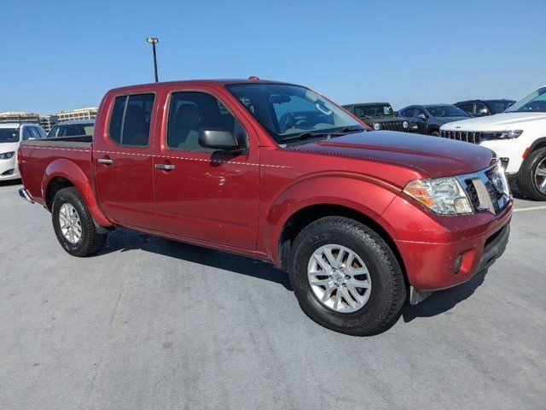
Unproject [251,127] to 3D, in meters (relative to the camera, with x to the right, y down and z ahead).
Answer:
(-0.17, -0.60, 3.49)

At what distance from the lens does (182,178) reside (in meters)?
3.84

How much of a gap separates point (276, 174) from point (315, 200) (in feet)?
1.29

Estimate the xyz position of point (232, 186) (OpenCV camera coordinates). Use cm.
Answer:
(-32, -14, 354)

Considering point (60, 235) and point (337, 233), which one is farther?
point (60, 235)

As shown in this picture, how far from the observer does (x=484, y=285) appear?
12.6 feet

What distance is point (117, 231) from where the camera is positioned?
20.9 feet

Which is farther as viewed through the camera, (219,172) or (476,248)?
(219,172)

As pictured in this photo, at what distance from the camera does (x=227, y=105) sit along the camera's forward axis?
3680mm

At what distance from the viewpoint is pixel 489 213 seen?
2969 millimetres

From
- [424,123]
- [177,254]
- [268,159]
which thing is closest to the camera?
[268,159]

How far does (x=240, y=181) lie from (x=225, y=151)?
277 mm

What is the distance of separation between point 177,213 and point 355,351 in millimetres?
1940

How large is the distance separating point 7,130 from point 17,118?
57.9 ft

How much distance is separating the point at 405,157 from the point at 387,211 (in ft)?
1.36

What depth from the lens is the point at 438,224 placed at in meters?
2.70

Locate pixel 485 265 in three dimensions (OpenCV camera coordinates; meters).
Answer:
(1.42, 0.40, 3.00)

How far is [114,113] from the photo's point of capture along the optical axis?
4.62 m

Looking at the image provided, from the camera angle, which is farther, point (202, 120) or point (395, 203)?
point (202, 120)

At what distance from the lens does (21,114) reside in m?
34.1

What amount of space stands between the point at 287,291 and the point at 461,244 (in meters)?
1.67

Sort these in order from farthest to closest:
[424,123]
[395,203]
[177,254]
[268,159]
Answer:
[424,123], [177,254], [268,159], [395,203]

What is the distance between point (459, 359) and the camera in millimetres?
2793
